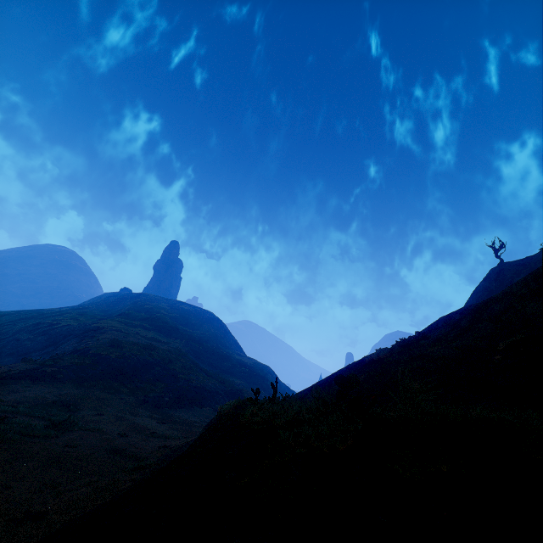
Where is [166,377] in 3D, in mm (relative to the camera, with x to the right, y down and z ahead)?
(-12199, 12298, 31609)

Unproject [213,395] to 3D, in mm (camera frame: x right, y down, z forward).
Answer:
(-7131, 15251, 33312)

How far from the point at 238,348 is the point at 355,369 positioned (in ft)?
225

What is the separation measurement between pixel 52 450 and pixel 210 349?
2057 inches

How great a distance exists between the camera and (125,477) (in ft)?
22.3

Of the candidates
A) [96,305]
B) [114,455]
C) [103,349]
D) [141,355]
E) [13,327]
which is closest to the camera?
[114,455]

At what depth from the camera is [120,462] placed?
30.1 ft

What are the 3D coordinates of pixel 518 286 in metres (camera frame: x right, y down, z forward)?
(7.71, 0.46, 8.46)

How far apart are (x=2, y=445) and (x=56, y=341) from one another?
3882 cm

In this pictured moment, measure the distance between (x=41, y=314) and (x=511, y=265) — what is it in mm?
81048

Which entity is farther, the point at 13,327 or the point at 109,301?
the point at 109,301

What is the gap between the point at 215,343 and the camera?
6456 centimetres

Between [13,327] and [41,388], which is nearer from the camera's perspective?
[41,388]

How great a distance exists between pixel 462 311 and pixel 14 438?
1778cm

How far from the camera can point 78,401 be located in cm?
1953

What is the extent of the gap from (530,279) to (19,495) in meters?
14.3

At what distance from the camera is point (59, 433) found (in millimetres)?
11258

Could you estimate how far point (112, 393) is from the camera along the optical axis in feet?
77.0

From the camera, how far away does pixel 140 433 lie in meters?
14.3

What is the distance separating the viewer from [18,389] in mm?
19703

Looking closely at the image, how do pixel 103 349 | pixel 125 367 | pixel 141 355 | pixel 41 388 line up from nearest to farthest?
pixel 41 388
pixel 125 367
pixel 103 349
pixel 141 355

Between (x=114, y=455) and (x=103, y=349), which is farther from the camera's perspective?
(x=103, y=349)

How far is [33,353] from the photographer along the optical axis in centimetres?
3822
